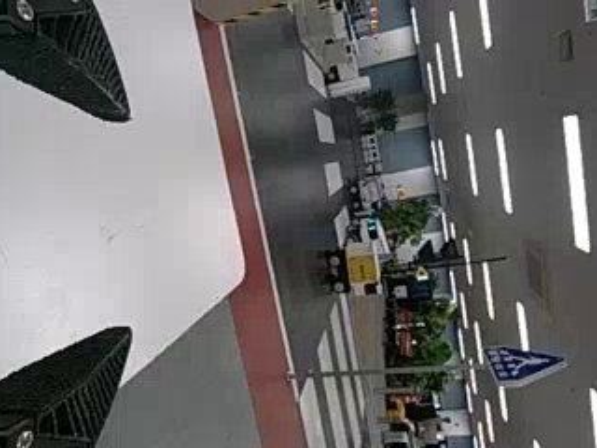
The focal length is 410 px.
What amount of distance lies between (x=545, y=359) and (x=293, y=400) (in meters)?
1.926

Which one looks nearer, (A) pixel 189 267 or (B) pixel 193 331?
(A) pixel 189 267

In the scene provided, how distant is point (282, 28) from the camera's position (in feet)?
17.418

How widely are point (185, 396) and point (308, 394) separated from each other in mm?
2247

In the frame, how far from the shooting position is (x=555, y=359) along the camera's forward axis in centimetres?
280.4

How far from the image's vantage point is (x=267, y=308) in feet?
10.299

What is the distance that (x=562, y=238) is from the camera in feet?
14.289

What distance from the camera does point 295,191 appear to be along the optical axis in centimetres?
462.3

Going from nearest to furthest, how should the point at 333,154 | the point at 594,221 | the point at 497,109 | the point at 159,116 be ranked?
the point at 159,116, the point at 594,221, the point at 497,109, the point at 333,154

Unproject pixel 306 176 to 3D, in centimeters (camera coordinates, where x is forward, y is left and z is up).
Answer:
(536.9, -10.6, 63.0)

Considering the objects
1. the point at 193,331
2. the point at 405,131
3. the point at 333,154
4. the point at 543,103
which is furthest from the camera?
the point at 405,131

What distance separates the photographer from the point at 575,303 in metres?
4.250

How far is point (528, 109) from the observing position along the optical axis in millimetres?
4700

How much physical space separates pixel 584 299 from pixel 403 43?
9.100 metres

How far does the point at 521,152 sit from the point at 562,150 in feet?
4.252

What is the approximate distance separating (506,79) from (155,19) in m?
5.859

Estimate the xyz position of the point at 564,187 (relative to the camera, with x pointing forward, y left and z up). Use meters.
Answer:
(4.073, -2.660, 0.365)

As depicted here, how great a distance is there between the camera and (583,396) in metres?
4.455

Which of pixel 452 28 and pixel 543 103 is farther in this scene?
pixel 452 28

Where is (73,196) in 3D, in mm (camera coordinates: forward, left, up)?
(363, 205, 25)

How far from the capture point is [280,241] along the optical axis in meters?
3.762

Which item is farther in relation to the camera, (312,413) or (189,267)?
(312,413)

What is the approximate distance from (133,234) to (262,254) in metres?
2.780
